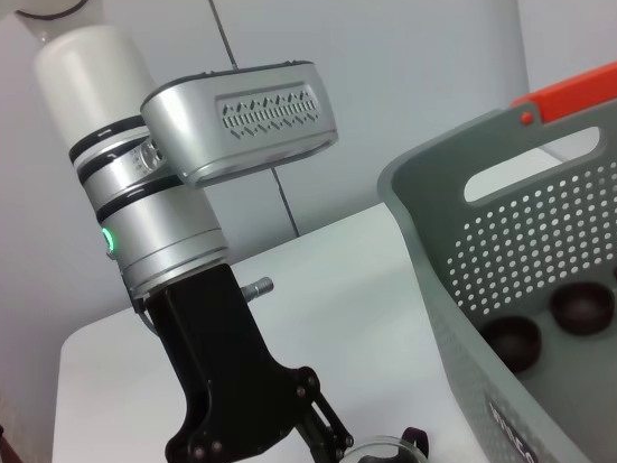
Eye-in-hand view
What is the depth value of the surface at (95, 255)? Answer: In this image, the depth of the surface at (95, 255) is roughly 30.1 inches.
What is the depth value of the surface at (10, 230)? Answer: In this image, the depth of the surface at (10, 230) is roughly 28.7 inches.
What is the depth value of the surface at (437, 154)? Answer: In this image, the depth of the surface at (437, 154) is roughly 19.0 inches.
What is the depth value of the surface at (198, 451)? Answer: In this image, the depth of the surface at (198, 451) is roughly 13.2 inches.
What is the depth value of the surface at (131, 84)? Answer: In this image, the depth of the surface at (131, 84) is roughly 14.9 inches.
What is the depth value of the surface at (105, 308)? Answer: In this image, the depth of the surface at (105, 308) is roughly 31.6 inches.
